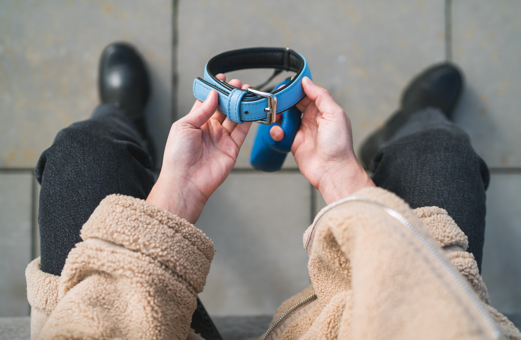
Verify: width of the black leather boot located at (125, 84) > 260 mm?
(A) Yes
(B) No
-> (B) No
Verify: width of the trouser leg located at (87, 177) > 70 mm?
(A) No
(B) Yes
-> (B) Yes
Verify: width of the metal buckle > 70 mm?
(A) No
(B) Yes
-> (A) No
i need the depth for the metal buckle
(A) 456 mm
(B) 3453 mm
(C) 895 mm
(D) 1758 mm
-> (A) 456 mm
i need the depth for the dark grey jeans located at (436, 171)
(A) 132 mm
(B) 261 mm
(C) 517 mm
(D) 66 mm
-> (C) 517 mm
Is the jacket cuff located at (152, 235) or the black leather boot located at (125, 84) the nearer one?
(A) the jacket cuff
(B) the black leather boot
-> (A) the jacket cuff
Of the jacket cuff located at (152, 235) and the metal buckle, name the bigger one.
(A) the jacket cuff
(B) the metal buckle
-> (A) the jacket cuff
